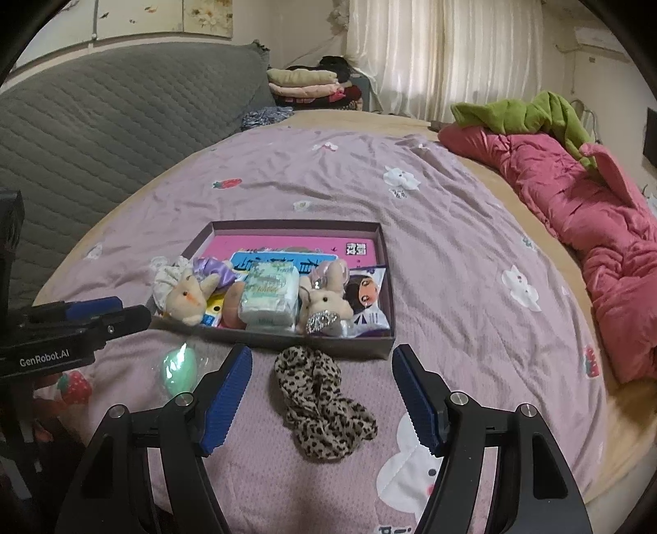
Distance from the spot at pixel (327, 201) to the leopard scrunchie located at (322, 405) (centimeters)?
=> Just about 39 cm.
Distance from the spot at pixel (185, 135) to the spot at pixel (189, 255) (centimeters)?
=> Just about 78 cm.
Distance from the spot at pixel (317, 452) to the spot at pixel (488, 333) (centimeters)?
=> Just about 25 cm.
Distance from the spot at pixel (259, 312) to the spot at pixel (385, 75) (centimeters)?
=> Just about 279 cm.
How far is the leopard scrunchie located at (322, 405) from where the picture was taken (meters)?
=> The leopard scrunchie located at (322, 405) sits about 0.20 m away.
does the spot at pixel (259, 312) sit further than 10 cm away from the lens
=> Yes
